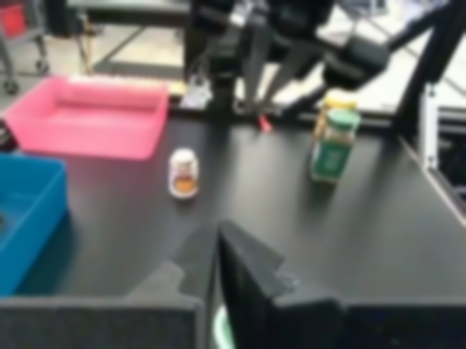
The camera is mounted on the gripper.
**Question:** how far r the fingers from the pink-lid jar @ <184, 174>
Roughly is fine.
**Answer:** 33 cm.

